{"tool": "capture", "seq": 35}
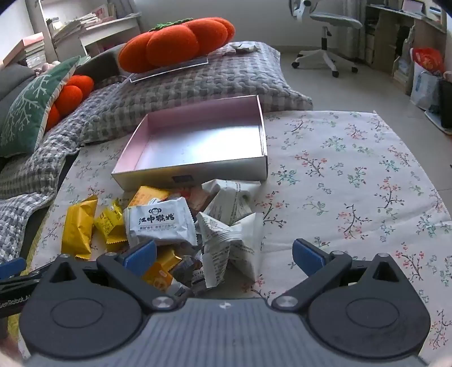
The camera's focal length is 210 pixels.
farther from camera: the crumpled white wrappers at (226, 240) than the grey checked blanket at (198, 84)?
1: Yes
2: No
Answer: 2
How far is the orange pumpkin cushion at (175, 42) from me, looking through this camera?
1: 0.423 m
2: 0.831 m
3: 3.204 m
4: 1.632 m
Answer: 1
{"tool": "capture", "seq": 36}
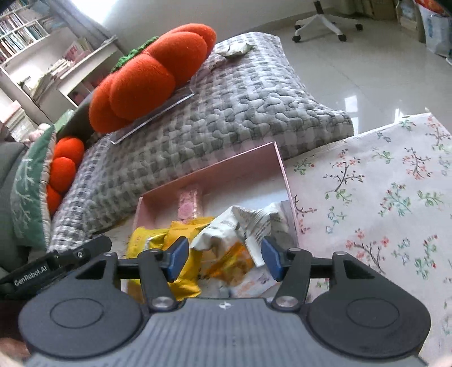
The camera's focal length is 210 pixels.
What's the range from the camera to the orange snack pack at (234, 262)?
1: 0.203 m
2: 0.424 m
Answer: 1
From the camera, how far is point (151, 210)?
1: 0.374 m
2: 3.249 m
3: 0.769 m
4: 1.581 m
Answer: 1
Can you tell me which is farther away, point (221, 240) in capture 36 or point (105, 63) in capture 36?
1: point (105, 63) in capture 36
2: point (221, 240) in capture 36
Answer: 1
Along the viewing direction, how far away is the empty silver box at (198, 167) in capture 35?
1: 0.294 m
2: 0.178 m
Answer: 1
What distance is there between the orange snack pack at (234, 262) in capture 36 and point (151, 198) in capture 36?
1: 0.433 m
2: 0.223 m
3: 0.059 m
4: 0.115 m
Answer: 2
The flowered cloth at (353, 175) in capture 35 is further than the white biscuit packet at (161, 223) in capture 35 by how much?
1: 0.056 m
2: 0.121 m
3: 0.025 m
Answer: 1
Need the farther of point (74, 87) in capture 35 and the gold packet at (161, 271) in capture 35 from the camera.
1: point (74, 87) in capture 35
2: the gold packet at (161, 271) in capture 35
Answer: 1
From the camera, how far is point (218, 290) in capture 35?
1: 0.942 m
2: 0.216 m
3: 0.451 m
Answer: 2
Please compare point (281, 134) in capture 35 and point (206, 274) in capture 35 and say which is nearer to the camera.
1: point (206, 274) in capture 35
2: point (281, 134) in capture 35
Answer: 1
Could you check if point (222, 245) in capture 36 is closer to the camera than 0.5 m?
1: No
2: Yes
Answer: 2
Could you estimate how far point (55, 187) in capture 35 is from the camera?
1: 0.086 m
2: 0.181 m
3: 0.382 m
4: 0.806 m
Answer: 3
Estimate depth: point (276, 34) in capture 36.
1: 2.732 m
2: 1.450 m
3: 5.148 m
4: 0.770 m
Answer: 2
